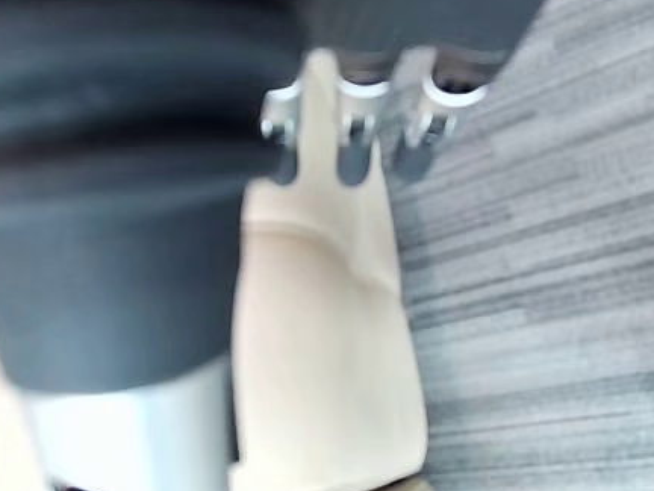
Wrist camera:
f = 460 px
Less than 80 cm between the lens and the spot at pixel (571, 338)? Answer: Yes
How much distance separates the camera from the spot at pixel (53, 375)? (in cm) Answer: 5.0 cm
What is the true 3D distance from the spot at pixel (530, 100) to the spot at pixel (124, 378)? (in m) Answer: 0.701 m
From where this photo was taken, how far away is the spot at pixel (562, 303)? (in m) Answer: 0.579 m
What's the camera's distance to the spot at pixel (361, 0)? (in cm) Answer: 7.2 cm
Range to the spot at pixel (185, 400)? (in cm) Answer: 5.4 cm
